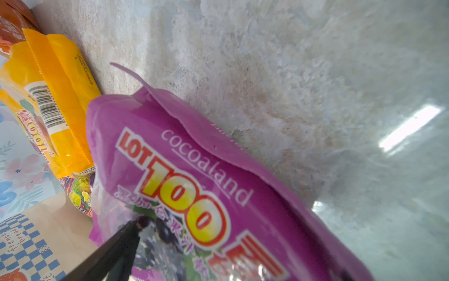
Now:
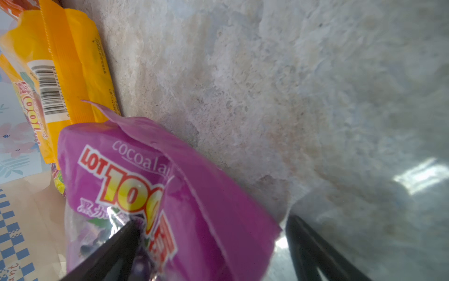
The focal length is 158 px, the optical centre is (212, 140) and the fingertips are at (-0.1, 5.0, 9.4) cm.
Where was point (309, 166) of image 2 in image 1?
[262, 110]
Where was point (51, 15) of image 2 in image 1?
[36, 42]
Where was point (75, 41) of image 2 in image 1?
[60, 61]
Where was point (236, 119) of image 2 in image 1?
[202, 90]
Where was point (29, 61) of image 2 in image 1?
[26, 85]
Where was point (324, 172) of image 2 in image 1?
[274, 112]
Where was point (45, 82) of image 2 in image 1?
[42, 100]
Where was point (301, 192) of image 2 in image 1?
[263, 135]
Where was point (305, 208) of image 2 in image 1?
[269, 147]
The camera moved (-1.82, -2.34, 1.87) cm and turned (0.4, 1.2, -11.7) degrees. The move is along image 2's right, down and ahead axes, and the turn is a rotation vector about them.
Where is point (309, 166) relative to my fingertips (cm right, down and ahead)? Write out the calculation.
In image 1: (262, 110)
Lens distortion: small
Corrected for the turn = (262, 110) rotated by (-0.4, -1.2, 11.7) degrees = (263, 122)
Shift in x = 263 - 309 = -46 px
Pixels from centre = 263 - 212 = 51 px
Depth = (focal length * move right - pixels from centre * move ahead) / shift = (158 * (-1.82) - 51 * 1.87) / (-46) = (-287.56 - 95.37) / (-46) = -382.93 / (-46) = 8.3 cm
Right of the camera = (x - centre x) * depth / focal length = (309 - 212) * 8.3 / 158 = 5.1 cm
Down from the camera = (y - centre y) * depth / focal length = (166 - 140) * 8.3 / 158 = 1.4 cm
From the fingertips = (right, down, depth) - fingertips = (5.1, 1.4, 8.3) - (-0.1, 5.0, 9.4) = (5.2, -3.6, -1.1) cm
Would the fingertips close on that exact spot? no
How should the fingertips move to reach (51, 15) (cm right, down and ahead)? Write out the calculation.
In image 1: (36, 42)
Lens distortion: small
Corrected for the turn = (36, 42) rotated by (-0.4, -1.2, 11.7) degrees = (53, 7)
Shift in y = 7 - 15 = -8 px, too small to triangulate
Estimated depth: about 12.9 cm
Right of the camera: about -13.2 cm
Down from the camera: about -9.7 cm
From the fingertips = (right, down, depth) - fingertips = (-13.2, -9.7, 12.9) - (-0.1, 5.0, 9.4) = (-13.1, -14.7, 3.5) cm
Would the fingertips close on that exact spot? no
